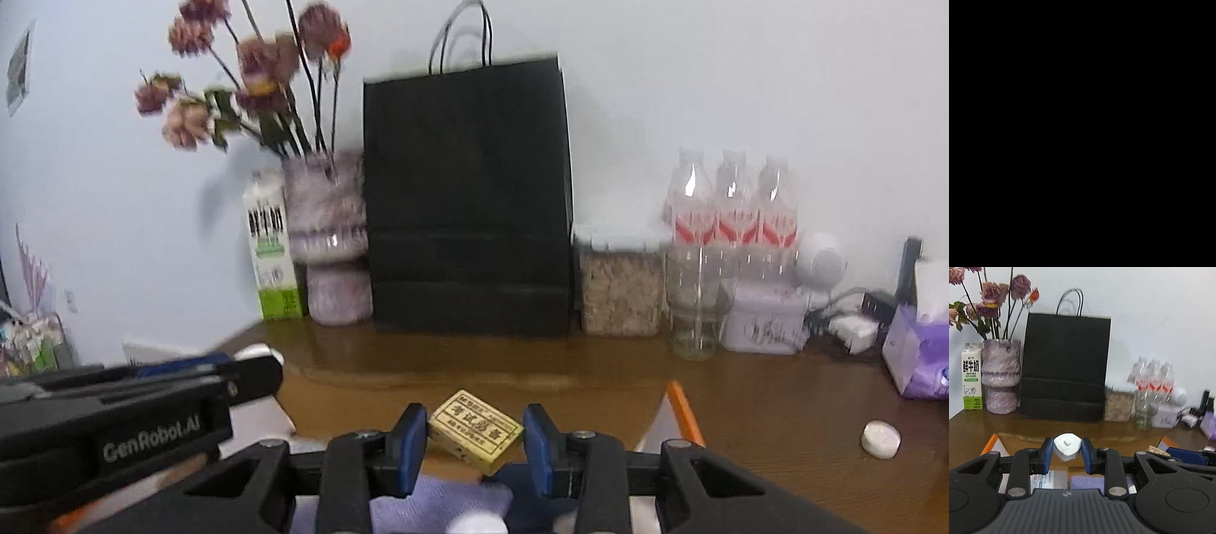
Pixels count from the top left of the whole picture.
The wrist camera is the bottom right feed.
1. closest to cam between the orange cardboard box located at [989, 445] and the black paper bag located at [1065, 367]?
the orange cardboard box
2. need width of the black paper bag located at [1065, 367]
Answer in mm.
250 millimeters
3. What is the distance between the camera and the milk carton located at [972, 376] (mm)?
510 millimeters
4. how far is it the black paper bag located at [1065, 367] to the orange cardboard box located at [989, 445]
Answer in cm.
32.6 centimeters
